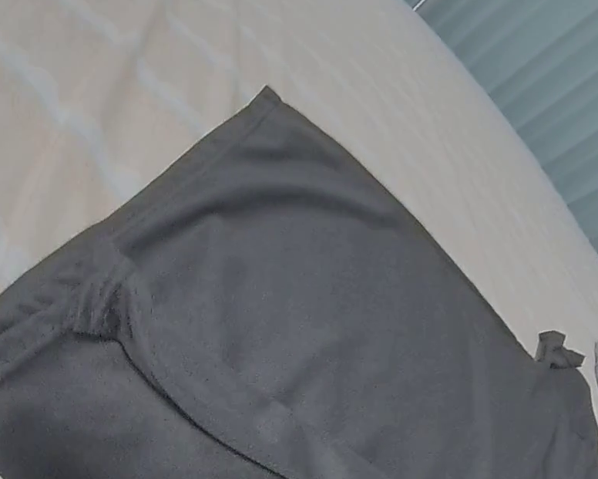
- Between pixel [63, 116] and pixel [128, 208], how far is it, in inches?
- 2.6 in or so.
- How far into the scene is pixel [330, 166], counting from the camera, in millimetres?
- Its depth is about 317 mm.
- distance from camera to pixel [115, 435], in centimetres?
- Pixel [115, 435] sits about 12.2 cm away.
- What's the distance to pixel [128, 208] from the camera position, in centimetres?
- Somewhere near 18.9 cm.
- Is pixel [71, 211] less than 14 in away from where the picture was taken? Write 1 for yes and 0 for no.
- 1
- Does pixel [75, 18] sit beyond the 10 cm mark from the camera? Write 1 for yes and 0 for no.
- 1
